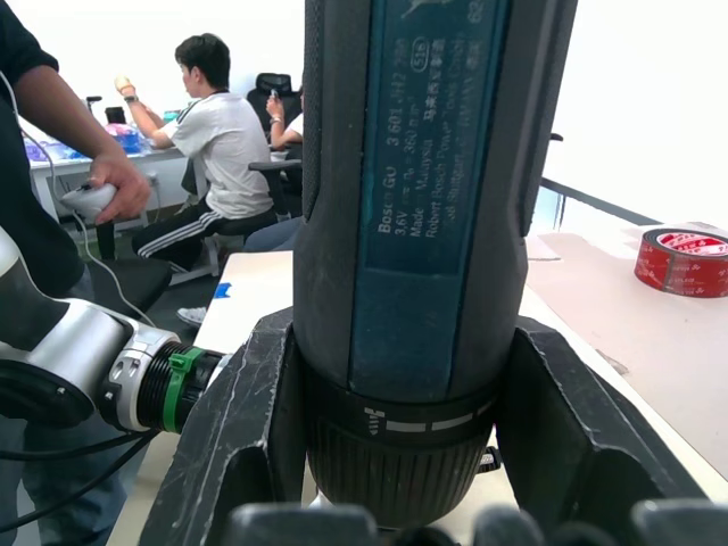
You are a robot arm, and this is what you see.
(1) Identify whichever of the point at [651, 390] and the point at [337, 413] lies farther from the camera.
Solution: The point at [651, 390]
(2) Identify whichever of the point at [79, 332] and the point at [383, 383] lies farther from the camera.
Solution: The point at [79, 332]
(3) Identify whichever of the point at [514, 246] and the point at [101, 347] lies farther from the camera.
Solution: The point at [101, 347]
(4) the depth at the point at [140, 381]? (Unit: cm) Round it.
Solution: 27 cm
